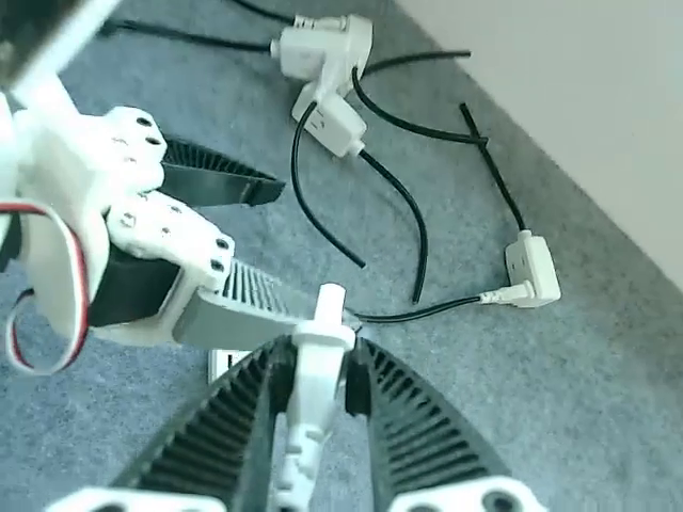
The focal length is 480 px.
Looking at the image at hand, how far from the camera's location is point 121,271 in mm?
131

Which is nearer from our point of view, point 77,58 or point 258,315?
point 258,315

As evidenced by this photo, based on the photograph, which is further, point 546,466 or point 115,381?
point 546,466

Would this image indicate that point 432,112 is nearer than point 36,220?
No

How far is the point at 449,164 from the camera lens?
0.39 meters

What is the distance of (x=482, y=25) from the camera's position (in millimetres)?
414

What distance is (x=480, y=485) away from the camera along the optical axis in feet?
0.25

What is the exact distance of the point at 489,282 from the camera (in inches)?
14.16

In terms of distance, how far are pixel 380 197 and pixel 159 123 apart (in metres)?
0.15

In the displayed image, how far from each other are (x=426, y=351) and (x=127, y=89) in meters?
0.25

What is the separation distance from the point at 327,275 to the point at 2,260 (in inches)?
7.41

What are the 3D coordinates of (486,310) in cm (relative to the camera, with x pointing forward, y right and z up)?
(34.8, 9.5, -3.9)

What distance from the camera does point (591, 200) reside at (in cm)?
44.8

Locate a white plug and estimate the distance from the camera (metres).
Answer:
[324,312], 0.122 metres

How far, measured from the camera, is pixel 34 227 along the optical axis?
13.2cm

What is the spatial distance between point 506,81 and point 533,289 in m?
0.20

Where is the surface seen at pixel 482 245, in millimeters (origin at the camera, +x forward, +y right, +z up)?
(371, 99, 8)

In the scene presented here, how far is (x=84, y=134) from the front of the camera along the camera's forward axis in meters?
0.14
